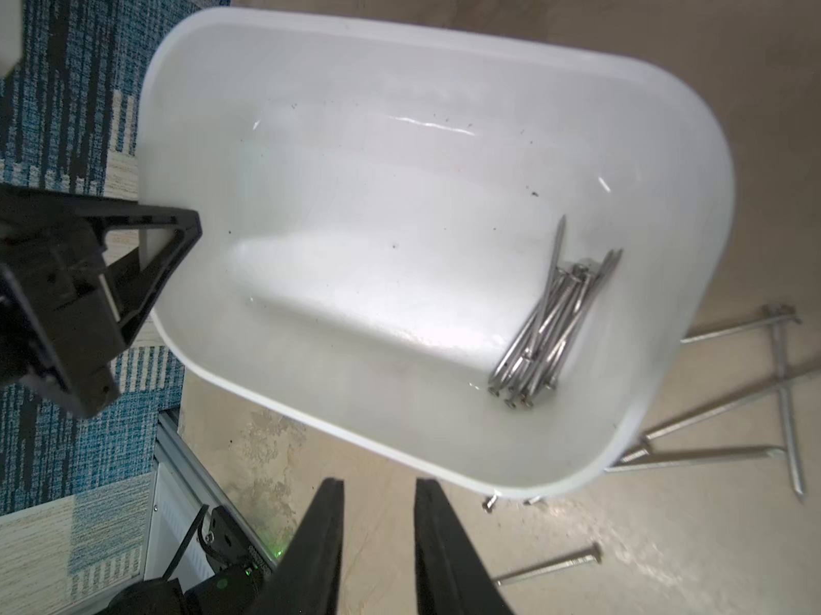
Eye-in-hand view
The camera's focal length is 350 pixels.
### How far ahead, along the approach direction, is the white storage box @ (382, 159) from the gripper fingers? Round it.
roughly 0.17 m

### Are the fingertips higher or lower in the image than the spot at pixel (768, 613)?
higher

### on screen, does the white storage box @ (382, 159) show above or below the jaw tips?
above

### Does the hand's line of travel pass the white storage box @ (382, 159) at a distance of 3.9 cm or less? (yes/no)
no

